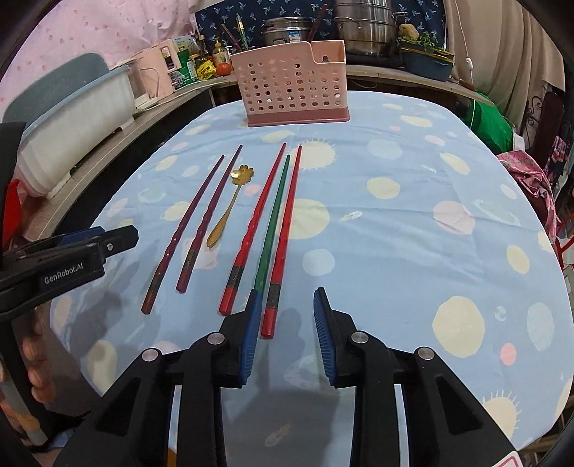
Looking at this photo, what's the depth of the pink perforated holder seen at (292, 89)? Roughly is fine. Its depth is about 12 inches.
distance from camera to the gold spoon seen at (224, 219)? Roughly is fine. The depth is 8 inches.
Which one is more distant from the lens: the point at (339, 86) or the point at (334, 278)? Probably the point at (339, 86).
Camera distance of the point at (307, 276)? Roughly is fine. Close to 6 inches.
Next: depth of the point at (389, 243) minus depth of the point at (338, 358). Roughly is fine. 4 inches, approximately.
How much more depth does the point at (179, 76) have than the point at (122, 357)? Roughly is fine. About 21 inches.
What is the Euclidean distance between the pink perforated holder seen at (292, 89) and the point at (179, 76)? Roughly is fine. About 30 inches.
dist the point at (334, 278) to the gold spoon seen at (224, 219)? Roughly is fine. About 5 inches.
